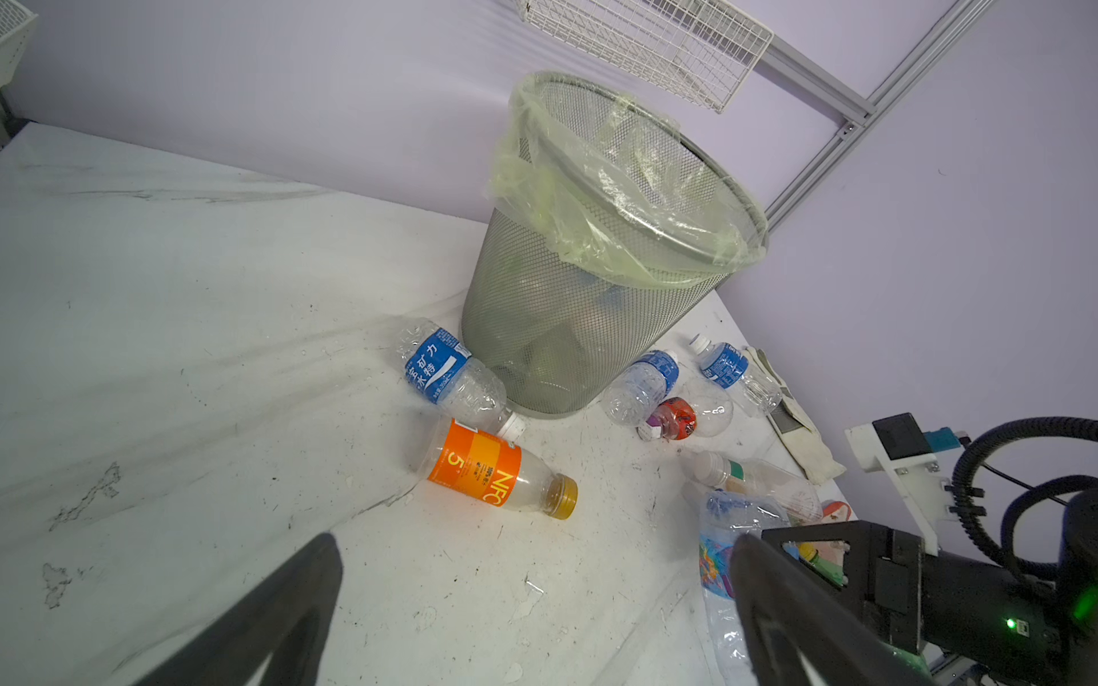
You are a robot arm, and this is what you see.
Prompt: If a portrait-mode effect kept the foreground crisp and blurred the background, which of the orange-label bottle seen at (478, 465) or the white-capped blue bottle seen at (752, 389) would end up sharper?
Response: The orange-label bottle.

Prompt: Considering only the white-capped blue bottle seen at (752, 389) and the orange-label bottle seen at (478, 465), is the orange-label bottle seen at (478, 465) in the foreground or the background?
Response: The foreground.

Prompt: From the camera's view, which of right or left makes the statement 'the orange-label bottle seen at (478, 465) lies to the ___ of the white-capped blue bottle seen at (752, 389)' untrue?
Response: Right.

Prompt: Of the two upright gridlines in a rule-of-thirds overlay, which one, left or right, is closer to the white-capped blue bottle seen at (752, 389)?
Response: Right.

